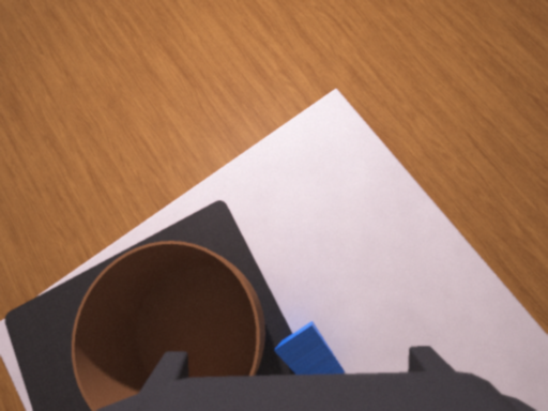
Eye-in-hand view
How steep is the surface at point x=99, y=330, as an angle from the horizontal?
87°

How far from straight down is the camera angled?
15°

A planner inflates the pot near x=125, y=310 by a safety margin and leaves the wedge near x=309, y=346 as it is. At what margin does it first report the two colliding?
1.2 centimeters

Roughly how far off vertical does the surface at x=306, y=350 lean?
36°

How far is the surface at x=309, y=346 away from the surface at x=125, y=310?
21.4 centimeters

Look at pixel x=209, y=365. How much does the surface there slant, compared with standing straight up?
90°

